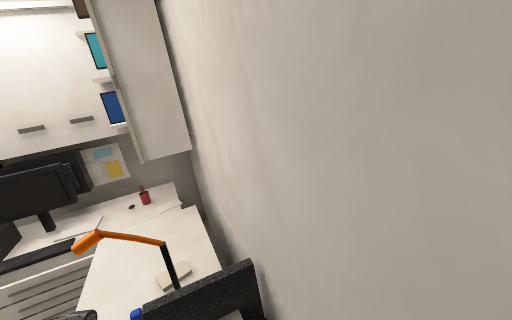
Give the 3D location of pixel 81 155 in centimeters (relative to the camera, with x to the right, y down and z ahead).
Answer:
(-176.5, -4.6, 242.9)

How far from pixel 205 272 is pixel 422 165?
1426mm

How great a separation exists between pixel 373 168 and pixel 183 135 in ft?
6.41

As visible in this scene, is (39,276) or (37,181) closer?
(39,276)

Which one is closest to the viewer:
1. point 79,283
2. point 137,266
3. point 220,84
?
point 220,84

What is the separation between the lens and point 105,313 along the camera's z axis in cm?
127.5

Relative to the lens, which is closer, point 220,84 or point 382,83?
point 382,83

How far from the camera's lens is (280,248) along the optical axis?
0.81 m

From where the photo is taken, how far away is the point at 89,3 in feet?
5.25

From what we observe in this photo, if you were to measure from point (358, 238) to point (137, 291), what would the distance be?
1433mm

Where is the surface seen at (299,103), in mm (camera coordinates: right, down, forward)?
(85, -110, 468)

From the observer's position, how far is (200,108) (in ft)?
4.82

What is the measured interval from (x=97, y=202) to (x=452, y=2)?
3.35 metres

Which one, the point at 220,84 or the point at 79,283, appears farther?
the point at 79,283

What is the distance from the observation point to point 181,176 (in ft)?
10.25

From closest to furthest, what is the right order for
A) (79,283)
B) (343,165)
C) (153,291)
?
1. (343,165)
2. (153,291)
3. (79,283)

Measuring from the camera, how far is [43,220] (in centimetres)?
211.8

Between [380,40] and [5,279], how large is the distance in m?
2.68

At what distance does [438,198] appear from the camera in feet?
0.88

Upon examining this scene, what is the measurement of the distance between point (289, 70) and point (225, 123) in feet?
1.93

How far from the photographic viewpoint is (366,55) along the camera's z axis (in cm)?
30.2

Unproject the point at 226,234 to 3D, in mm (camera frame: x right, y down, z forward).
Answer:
(-241, 609, 1963)

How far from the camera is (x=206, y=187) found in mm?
2357
